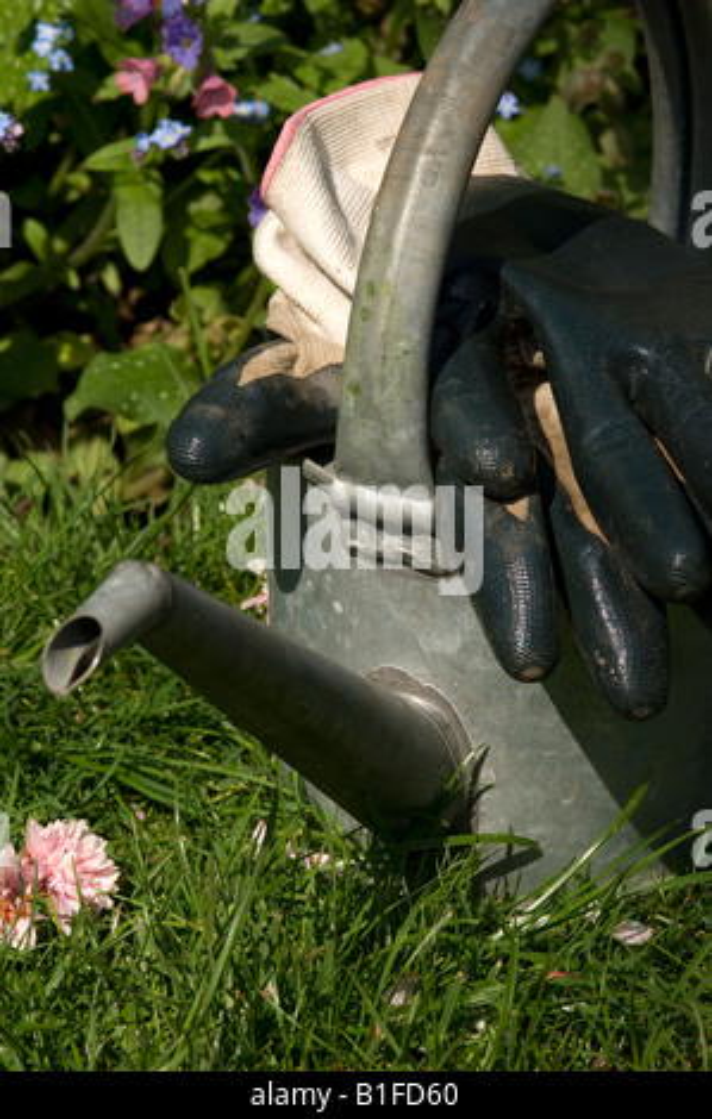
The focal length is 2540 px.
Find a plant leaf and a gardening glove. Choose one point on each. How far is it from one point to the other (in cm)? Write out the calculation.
Plant leaf: pixel (136, 384), depth ≈ 121.9 cm
Gardening glove: pixel (305, 284), depth ≈ 89.9 cm
Difference across the image ≈ 8.8 cm
Depth difference = 121.9 - 89.9 = 32.0 cm
Straight-line distance = √(difference across the image² + depth difference²) = √(8.8² + 32.0²) = 33.2 cm
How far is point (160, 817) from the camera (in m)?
0.95
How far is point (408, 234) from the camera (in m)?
0.79
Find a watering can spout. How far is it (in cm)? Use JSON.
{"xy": [286, 698], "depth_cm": 79.3}
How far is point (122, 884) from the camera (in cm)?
91.7
